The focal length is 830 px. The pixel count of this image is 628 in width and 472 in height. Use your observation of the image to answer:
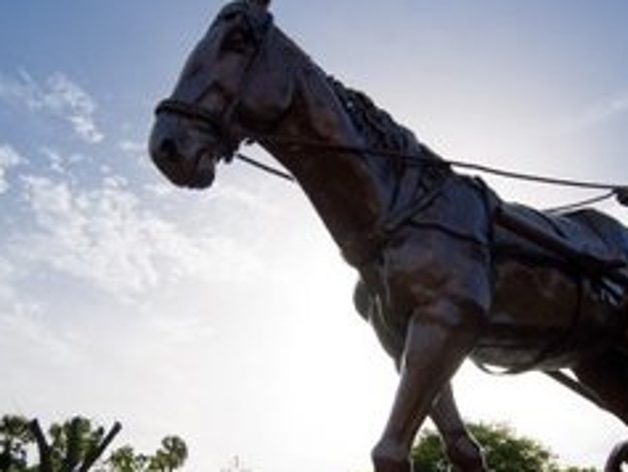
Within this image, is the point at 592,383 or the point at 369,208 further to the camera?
the point at 592,383

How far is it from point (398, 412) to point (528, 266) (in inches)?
57.9

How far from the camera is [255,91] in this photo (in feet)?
15.2

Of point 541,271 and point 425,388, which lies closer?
point 425,388

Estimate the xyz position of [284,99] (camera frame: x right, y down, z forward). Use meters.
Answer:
(-0.16, -0.76, 4.69)

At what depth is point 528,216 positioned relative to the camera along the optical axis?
5178 millimetres

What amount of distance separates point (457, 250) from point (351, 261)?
0.63 m

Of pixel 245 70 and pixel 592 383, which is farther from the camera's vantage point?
pixel 592 383

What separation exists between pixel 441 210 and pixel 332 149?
27.4 inches

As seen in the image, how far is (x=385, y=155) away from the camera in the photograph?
4738 mm

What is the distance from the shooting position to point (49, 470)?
23.7 metres

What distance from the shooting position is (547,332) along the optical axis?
202 inches

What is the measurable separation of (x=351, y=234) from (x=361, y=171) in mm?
370

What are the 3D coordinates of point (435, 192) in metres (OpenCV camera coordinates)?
(0.69, -0.24, 4.72)

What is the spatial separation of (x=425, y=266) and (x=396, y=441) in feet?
3.08

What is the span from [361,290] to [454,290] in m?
0.95

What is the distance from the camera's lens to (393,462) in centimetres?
397

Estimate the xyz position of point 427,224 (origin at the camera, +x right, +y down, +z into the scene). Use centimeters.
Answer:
(63, -6, 456)

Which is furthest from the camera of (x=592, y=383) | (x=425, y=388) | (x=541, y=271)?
(x=592, y=383)

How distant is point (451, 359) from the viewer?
4.24 meters

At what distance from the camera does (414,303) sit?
4.39 metres

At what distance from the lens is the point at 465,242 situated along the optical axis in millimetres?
4565

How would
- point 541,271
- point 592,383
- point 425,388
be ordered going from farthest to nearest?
point 592,383
point 541,271
point 425,388
